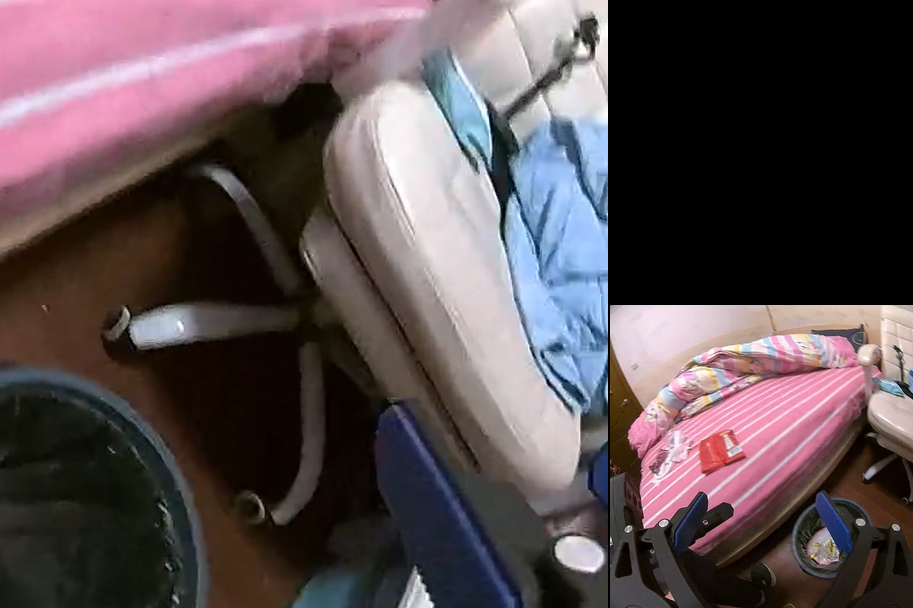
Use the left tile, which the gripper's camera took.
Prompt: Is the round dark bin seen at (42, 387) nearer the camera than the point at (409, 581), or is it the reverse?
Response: the round dark bin seen at (42, 387)

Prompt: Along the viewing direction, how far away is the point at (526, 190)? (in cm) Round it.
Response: 96 cm

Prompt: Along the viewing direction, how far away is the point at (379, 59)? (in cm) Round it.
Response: 77 cm

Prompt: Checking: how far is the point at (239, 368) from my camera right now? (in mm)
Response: 1148 mm

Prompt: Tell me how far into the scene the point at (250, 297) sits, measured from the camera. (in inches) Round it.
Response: 48 in

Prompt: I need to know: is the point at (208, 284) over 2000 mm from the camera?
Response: no

